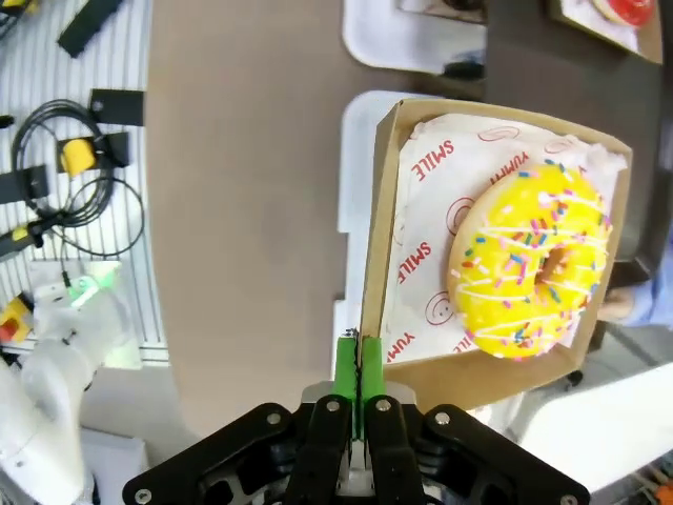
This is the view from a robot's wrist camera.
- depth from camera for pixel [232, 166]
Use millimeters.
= 466
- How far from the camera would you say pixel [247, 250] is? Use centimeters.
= 50.7
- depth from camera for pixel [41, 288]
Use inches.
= 23.6
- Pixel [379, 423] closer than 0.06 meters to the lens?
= No
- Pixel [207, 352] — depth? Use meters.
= 0.554
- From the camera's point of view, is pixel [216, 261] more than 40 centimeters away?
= Yes
